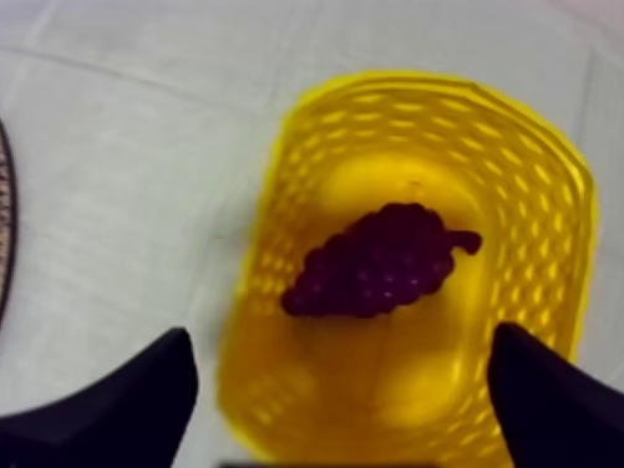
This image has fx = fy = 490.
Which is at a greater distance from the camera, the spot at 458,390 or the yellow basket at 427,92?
The spot at 458,390.
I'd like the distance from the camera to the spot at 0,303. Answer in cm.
30.3 centimeters.
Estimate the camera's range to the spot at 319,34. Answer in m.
0.336 meters.
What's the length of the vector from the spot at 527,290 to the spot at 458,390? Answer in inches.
3.3 inches.
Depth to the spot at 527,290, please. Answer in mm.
269 millimeters.
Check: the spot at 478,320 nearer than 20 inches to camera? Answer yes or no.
Yes.
